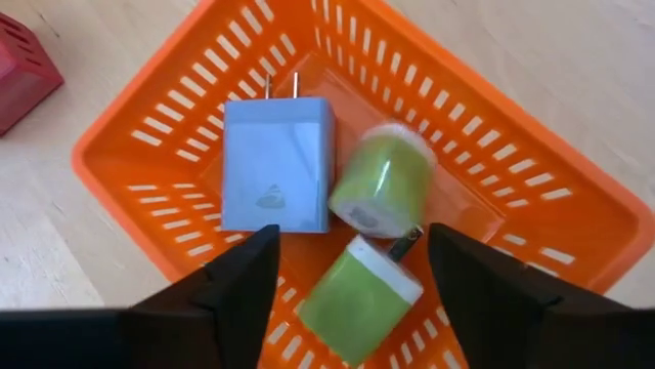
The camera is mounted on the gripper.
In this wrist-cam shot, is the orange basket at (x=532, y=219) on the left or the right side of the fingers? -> Pretty sure it's right.
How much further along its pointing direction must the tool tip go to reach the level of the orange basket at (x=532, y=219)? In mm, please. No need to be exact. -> Roughly 21 mm.
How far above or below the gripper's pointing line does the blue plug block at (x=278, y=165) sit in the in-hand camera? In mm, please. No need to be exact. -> Offset is 16 mm up.
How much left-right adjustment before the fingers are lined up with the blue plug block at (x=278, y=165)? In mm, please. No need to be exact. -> For the blue plug block at (x=278, y=165): 29 mm left.
